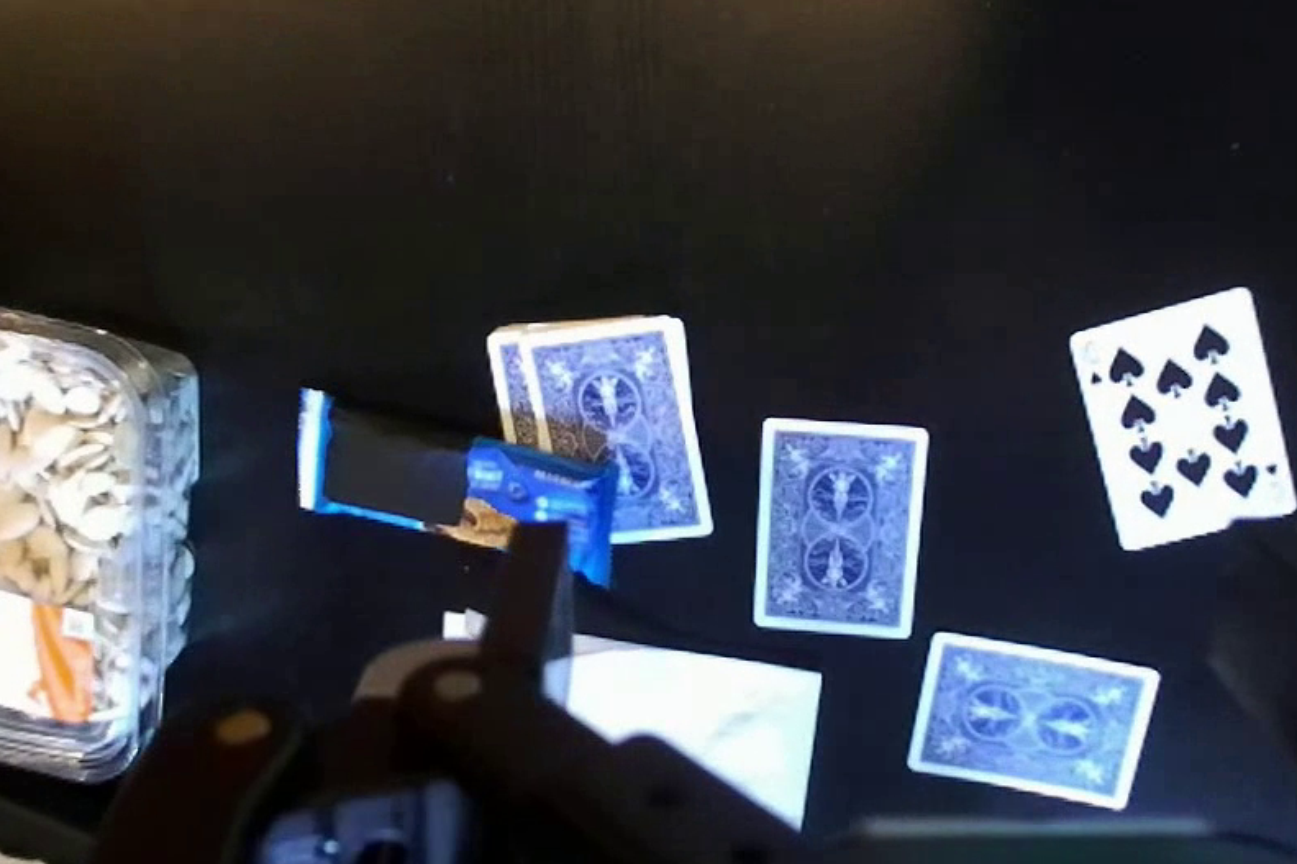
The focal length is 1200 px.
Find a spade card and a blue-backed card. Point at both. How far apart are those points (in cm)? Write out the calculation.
Spade card: pixel (1184, 418), depth ≈ 44.8 cm
Blue-backed card: pixel (841, 530), depth ≈ 48.2 cm
Difference in the image plane ≈ 13.1 cm
Depth difference = 48.2 - 44.8 = 3.4 cm
Total distance = √(difference in the image plane² + depth difference²) = √(13.1² + 3.4²) = 13.5 cm
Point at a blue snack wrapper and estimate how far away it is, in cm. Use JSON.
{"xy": [543, 484], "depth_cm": 47.9}
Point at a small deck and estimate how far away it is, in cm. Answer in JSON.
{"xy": [651, 384], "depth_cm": 47.1}
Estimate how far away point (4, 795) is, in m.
0.54
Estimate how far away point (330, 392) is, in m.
0.50
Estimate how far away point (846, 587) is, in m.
0.49
